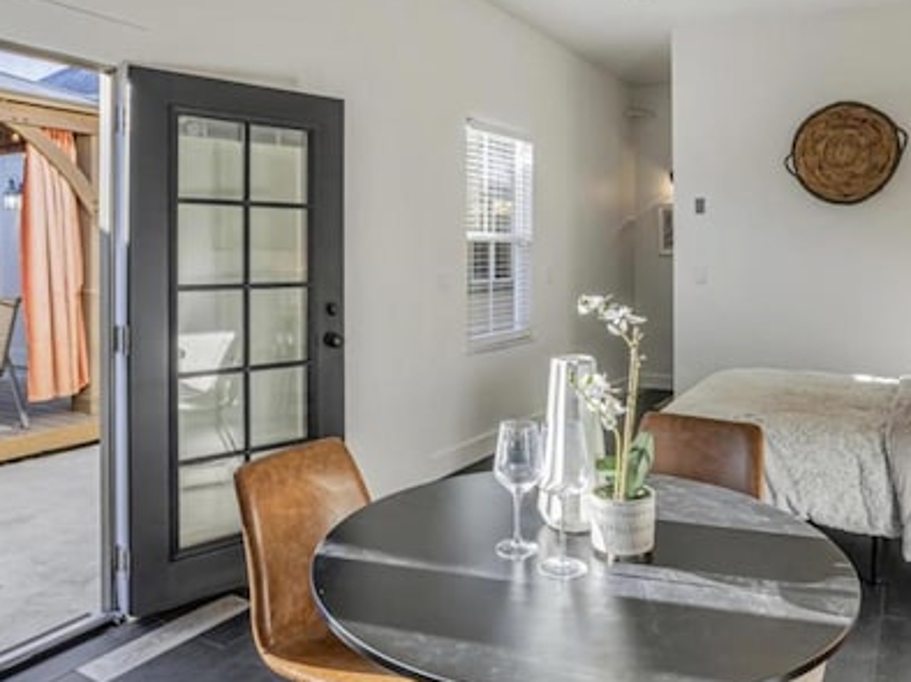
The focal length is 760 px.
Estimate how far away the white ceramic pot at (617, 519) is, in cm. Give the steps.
Edges: (642, 488), (642, 558)
True size ≈ 12.7 cm
Size in the image = 558 - 488 = 70 px
Distance = focal length × true size / size in the image = 760 × 12.7 / 70 = 137.9 cm
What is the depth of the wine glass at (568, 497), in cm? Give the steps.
Edges: (567, 429), (560, 576)
True size ≈ 28.9 cm
Size in the image = √((567 - 560)² + (576 - 429)²) = 147 px
Distance = focal length × true size / size in the image = 760 × 28.9 / 147 = 149.4 cm
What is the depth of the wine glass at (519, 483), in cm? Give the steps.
Edges: (520, 418), (513, 560)
True size ≈ 27.2 cm
Size in the image = √((520 - 513)² + (560 - 418)²) = 142 px
Distance = focal length × true size / size in the image = 760 × 27.2 / 142 = 145.6 cm
